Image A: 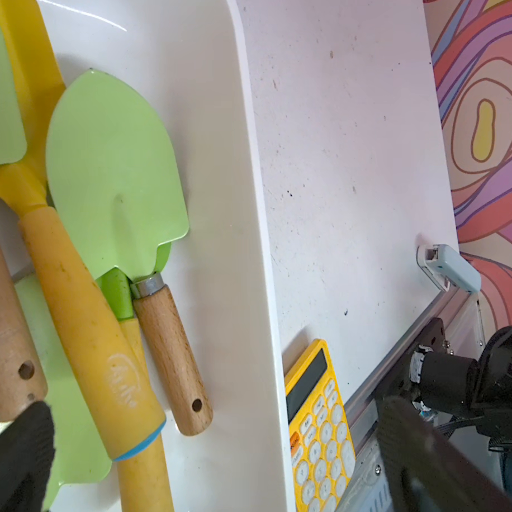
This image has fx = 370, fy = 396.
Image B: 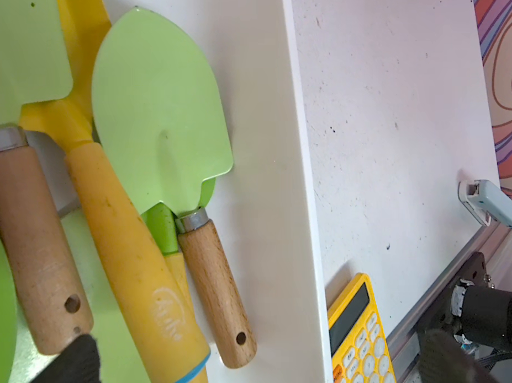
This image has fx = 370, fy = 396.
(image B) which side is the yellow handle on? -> Left
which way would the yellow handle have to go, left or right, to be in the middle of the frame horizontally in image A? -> Right
